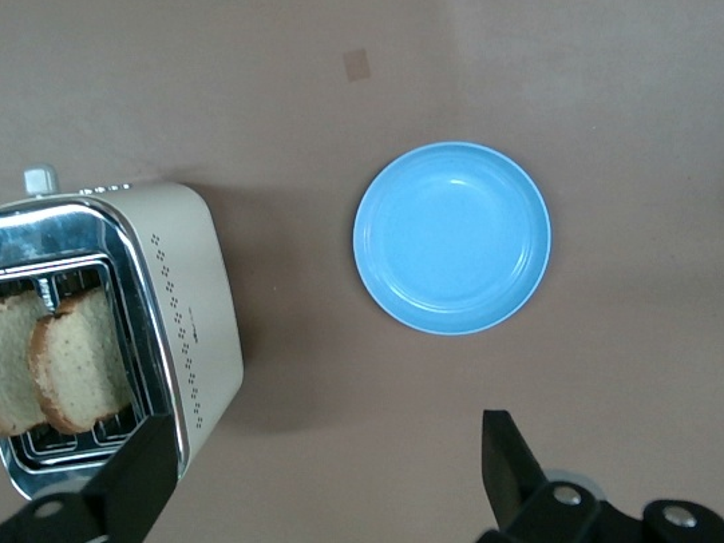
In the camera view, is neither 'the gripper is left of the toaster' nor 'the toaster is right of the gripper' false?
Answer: no
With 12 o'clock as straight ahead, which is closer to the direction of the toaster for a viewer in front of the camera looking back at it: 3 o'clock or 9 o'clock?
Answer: 3 o'clock
